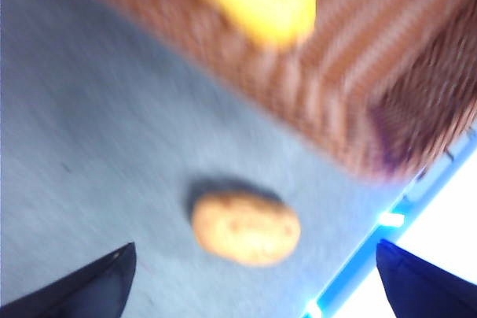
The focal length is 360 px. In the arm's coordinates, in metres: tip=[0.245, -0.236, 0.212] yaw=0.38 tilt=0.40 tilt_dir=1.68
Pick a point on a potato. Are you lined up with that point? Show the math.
Potato: pixel (245, 228)
Where the gripper would land: (236, 219)
Error right in the image ≈ 0.008 m
Error up in the image ≈ -0.007 m
Image right, in the arm's axes = (cos(yaw), sin(yaw)) = (cos(0.38), sin(0.38)) = (0.929, 0.371)
Image up, in the arm's axes = (-sin(yaw), cos(yaw)) = (-0.371, 0.929)
Move = error right * image right + error up * image up = 0.008 * (0.929, 0.371) + (-0.007) * (-0.371, 0.929) = (0.010, -0.004) m
Target = tip + move = (0.245, -0.236) + (0.010, -0.004) = (0.255, -0.240) m
Length of the move = sqrt(0.010^2 + (-0.004)^2) = 0.011 m
Lined up (within 0.02 m)? 0.011 < 0.02, so yes
